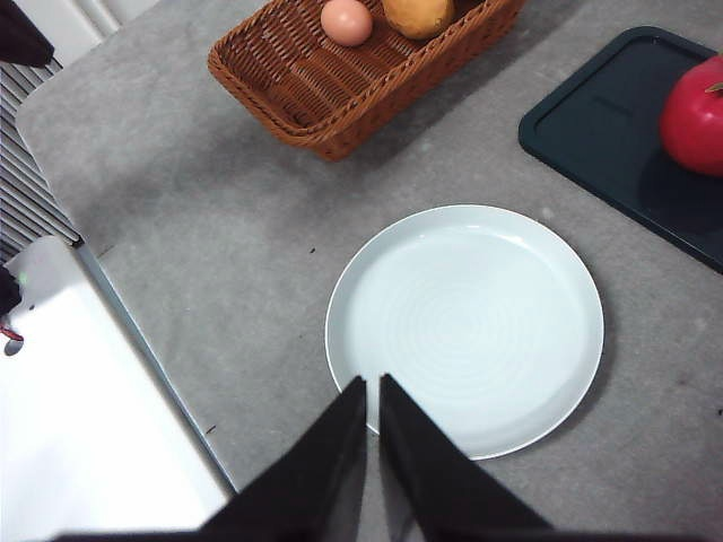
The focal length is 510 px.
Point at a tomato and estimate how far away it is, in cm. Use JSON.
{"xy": [695, 113], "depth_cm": 32.4}
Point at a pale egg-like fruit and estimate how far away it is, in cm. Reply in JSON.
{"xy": [347, 20], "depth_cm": 49.4}
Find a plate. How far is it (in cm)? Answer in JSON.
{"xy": [463, 328], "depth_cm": 35.5}
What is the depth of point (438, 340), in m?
0.356
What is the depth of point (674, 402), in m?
0.303
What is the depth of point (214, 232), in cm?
46.3
